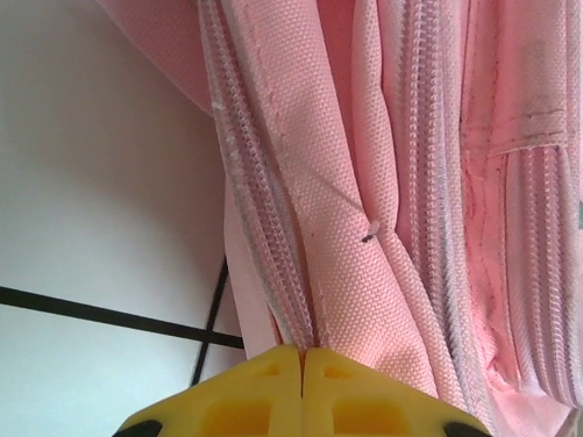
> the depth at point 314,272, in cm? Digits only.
9.1
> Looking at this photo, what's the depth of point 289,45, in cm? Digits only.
8.6
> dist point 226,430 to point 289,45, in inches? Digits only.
2.7
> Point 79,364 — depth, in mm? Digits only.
125
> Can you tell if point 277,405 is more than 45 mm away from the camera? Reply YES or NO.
YES
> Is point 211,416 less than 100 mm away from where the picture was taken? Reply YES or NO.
YES
